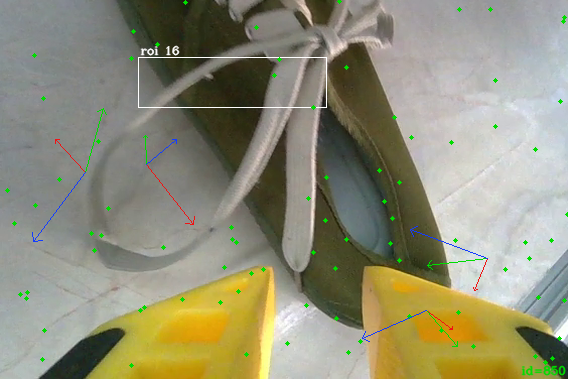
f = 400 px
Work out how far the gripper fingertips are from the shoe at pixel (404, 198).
About 9.4 centimetres from the shoe at pixel (404, 198).

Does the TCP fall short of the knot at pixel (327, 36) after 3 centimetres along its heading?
Yes

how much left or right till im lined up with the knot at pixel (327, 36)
Close to 0.3 centimetres to the right.

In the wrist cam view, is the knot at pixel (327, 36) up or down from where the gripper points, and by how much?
Moving 4.5 centimetres up aligns it.

